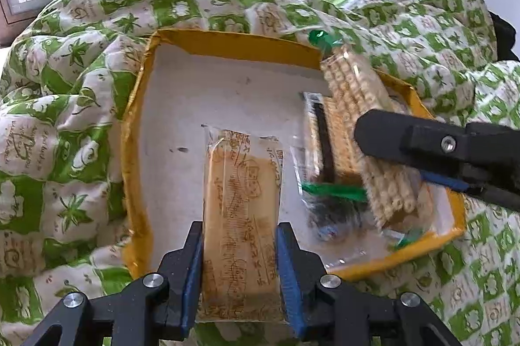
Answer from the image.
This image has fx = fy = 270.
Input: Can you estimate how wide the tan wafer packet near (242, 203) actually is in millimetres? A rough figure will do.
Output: The tan wafer packet near (242, 203) has a width of 31 millimetres.
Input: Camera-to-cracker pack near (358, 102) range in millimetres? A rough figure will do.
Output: The distance from the camera to the cracker pack near (358, 102) comes out to 107 millimetres.
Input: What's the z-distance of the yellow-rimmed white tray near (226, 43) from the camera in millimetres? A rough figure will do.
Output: The photo places the yellow-rimmed white tray near (226, 43) at a depth of 213 millimetres.
